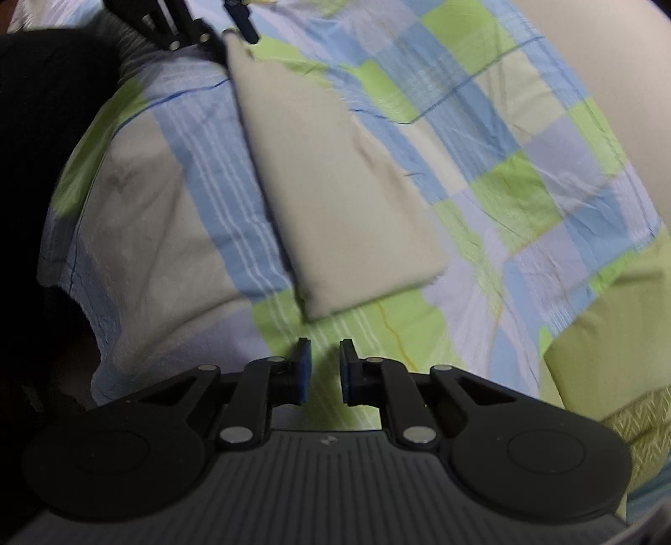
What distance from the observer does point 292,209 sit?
17.5cm

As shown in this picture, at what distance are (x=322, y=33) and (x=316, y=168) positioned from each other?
565 millimetres

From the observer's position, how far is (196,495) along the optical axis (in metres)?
0.036

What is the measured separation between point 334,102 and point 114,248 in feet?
0.870

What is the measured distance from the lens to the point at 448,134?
57.4 cm

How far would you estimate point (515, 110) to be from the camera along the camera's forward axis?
48.9cm

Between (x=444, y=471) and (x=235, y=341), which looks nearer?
(x=444, y=471)

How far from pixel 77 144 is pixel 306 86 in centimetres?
22.9

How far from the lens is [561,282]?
54.0 centimetres

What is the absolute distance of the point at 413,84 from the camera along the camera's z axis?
563 millimetres

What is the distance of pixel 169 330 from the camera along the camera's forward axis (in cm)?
15.9

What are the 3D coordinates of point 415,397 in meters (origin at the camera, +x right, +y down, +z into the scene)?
(0.022, 0.032, 0.072)

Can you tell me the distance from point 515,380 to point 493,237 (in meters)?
0.325

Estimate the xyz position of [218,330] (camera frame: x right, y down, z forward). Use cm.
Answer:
(-5.7, 3.2, 15.4)

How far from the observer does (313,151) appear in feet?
0.700

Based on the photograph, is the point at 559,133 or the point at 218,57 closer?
the point at 218,57

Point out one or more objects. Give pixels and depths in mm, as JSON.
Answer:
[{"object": "bedspread", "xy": [524, 176], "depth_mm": 530}]

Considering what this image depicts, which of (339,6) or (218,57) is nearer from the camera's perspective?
(218,57)
